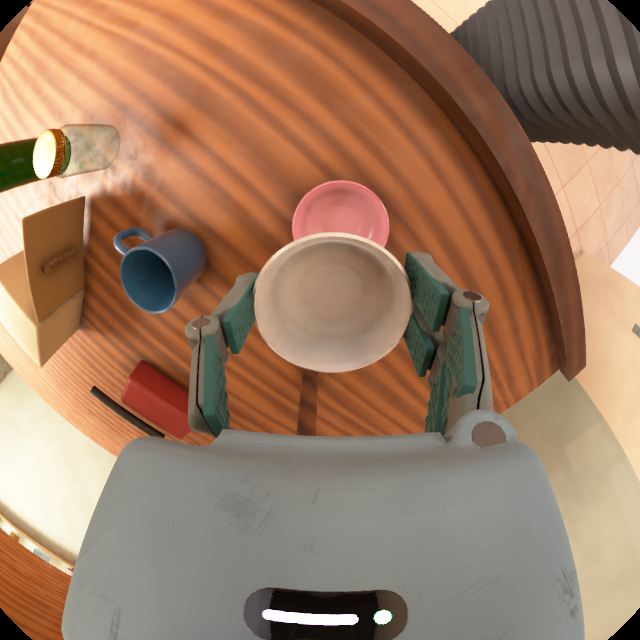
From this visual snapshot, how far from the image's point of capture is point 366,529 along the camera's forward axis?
1.01 inches

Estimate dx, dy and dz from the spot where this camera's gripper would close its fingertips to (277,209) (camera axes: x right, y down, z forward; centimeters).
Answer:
(-5.4, -11.5, 14.4)

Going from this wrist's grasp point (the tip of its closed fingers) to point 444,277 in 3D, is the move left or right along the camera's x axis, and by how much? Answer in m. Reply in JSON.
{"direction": "right", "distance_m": 0.046}

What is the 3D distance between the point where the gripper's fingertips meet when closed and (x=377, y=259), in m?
0.030

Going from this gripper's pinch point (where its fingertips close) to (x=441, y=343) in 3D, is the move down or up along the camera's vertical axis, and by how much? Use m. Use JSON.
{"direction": "down", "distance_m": 0.021}

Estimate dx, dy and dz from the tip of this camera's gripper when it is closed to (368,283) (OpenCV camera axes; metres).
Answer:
(0.020, -0.009, 0.007)

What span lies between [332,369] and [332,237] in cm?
7.5

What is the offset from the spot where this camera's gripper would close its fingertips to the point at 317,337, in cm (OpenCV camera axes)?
(-0.8, 2.1, 2.5)

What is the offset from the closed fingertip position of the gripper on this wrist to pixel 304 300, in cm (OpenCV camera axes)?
(-1.5, -0.1, 1.5)

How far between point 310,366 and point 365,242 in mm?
76

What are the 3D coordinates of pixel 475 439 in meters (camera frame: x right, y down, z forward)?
(0.028, 0.022, 0.038)

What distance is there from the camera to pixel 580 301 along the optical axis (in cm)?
27.6

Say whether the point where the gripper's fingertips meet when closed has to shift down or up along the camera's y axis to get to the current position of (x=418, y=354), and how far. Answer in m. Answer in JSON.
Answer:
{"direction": "down", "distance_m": 0.026}

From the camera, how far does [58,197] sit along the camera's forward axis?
9.19 inches

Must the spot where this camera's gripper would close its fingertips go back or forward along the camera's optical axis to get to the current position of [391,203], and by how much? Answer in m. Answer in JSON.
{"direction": "forward", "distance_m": 0.137}

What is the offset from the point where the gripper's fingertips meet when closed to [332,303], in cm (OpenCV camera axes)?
(0.1, 0.1, 1.6)

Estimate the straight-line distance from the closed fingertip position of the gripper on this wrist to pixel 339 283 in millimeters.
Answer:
14

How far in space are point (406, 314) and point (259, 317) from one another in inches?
2.91

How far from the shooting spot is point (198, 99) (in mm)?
196

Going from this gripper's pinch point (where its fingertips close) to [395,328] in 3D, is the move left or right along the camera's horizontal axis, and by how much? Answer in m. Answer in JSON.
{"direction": "right", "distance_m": 0.034}
